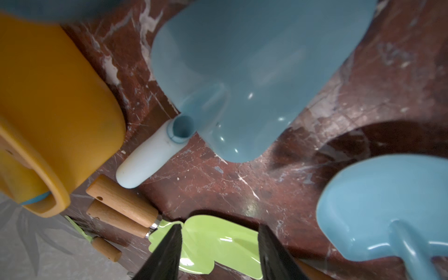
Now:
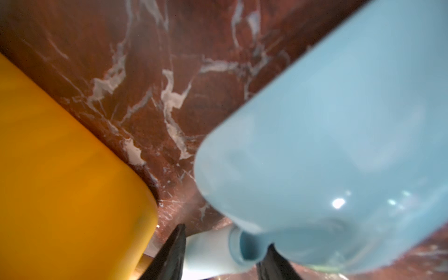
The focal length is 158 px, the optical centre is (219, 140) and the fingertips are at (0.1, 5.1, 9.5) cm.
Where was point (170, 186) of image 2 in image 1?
[139, 108]
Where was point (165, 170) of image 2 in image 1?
[136, 91]
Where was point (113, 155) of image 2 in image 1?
[92, 69]
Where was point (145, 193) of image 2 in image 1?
[116, 107]
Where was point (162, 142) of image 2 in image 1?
[136, 63]
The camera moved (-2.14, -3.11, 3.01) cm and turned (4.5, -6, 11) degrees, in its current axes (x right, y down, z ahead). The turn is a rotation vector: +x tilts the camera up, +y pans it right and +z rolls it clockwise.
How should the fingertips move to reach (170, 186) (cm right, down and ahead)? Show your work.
Same point in image 1: (139, 108)
Lens distortion: small, but non-square pixels can throw off triangulation
Depth ≈ 10.6 cm
Right of the camera ≈ -3.3 cm
Down from the camera ≈ 2.9 cm
From the fingertips = (right, down, depth) - fingertips = (-3.3, 2.9, 10.6) - (0.1, 5.1, 9.5) = (-3.4, -2.2, 1.1) cm
Would the fingertips close on that exact spot? no
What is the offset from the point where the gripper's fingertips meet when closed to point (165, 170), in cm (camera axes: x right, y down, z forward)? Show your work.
Same point in image 1: (136, 91)
Lens distortion: small, but non-square pixels can throw off triangulation
Depth ≈ 9.9 cm
Right of the camera = (x - centre x) × depth / focal length = (165 - 219) × 9.9 / 158 = -3.4 cm
Down from the camera = (y - centre y) × depth / focal length = (170 - 140) × 9.9 / 158 = 1.9 cm
From the fingertips = (right, down, depth) - fingertips = (-3.4, 1.9, 9.9) - (0.1, 5.1, 9.5) = (-3.5, -3.2, 0.4) cm
Would the fingertips close on that exact spot? no
